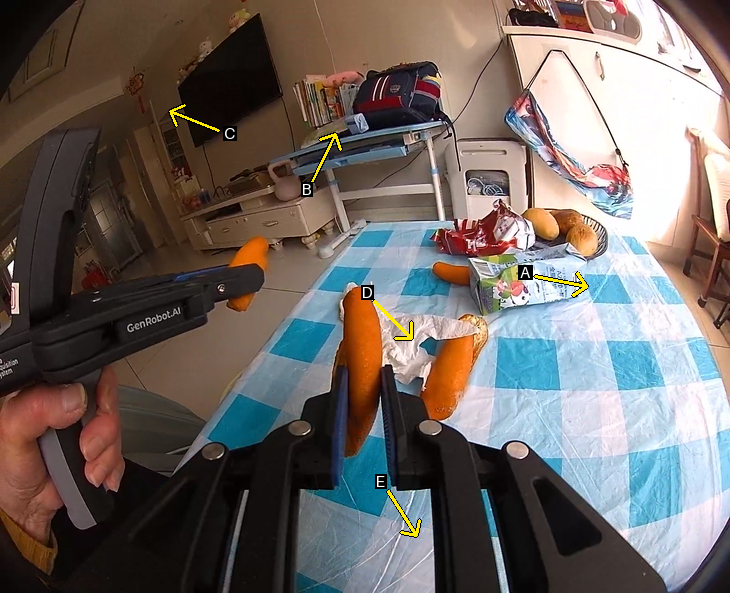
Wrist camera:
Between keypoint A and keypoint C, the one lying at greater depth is keypoint C.
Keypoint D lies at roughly 0.233 m from the camera.
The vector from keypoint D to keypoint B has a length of 1.166 m.
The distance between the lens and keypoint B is 1.072 m.
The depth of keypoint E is 0.120 m.
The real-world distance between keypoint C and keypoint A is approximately 3.497 m.
